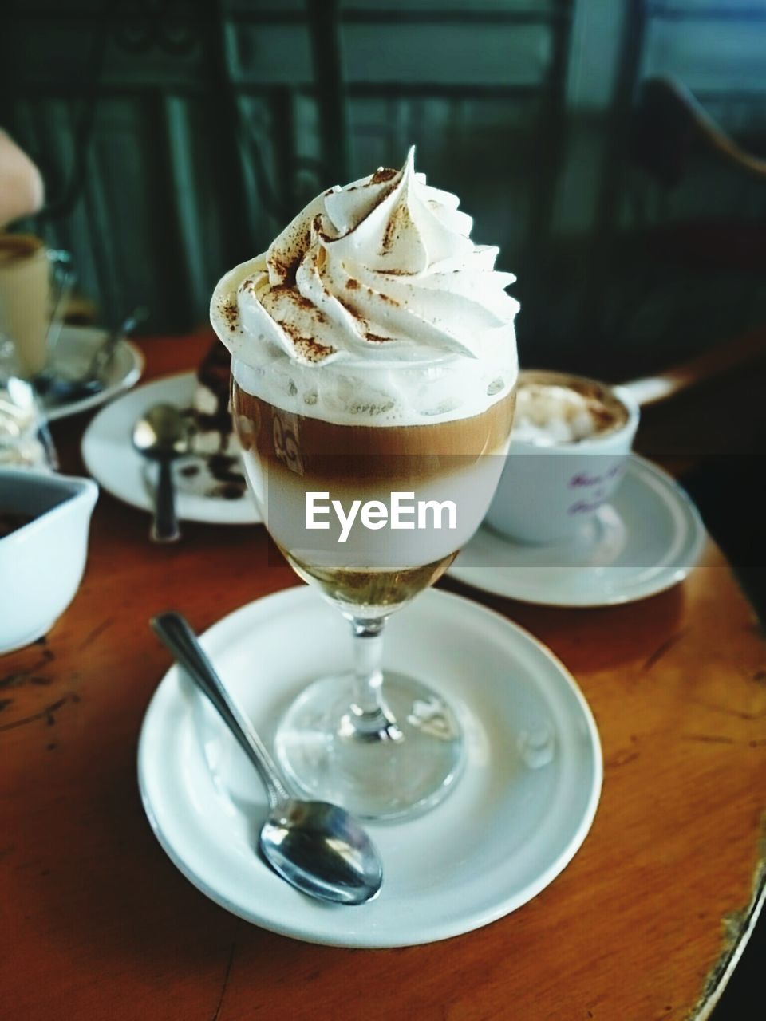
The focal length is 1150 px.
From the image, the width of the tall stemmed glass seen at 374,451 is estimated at 7.8 centimetres.
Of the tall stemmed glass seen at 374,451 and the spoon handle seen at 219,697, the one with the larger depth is the spoon handle.
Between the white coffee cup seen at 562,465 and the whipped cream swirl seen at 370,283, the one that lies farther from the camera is the white coffee cup.
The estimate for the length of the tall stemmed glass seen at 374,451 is 19.7 centimetres.
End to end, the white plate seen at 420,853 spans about 15.5 centimetres.
